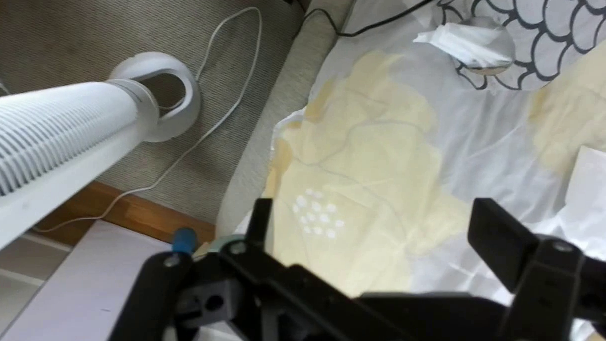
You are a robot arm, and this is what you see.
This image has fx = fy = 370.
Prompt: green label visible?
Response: No

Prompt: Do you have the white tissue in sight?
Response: Yes

